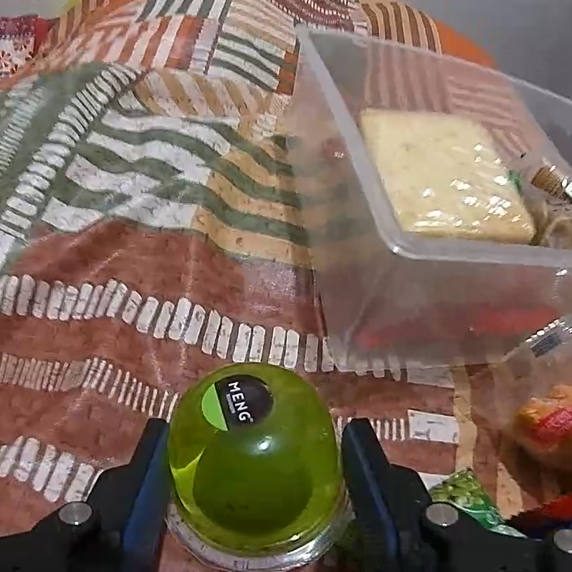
Measured across, the green jelly cup at (x=254, y=457) comes to 4.2 cm.
The green jelly cup at (x=254, y=457) is at a depth of 9.3 cm.
